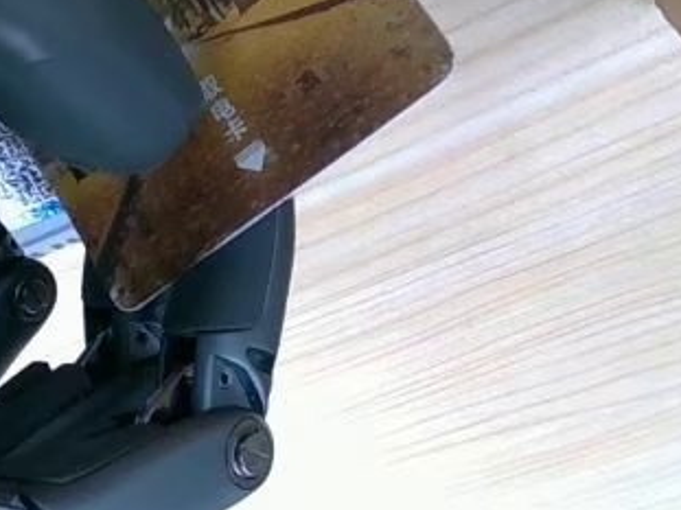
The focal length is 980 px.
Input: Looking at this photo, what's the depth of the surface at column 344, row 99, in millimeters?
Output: It's about 127 mm away.
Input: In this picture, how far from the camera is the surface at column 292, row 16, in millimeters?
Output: Around 127 mm.
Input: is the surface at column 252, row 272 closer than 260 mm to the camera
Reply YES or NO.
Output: YES
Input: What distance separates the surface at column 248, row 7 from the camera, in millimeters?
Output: Maybe 127 mm.
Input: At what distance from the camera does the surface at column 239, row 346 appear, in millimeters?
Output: 135 mm from the camera.
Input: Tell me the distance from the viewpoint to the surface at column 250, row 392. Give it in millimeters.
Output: 137 mm, roughly.
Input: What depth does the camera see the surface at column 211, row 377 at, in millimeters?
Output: I'd say 134 mm.
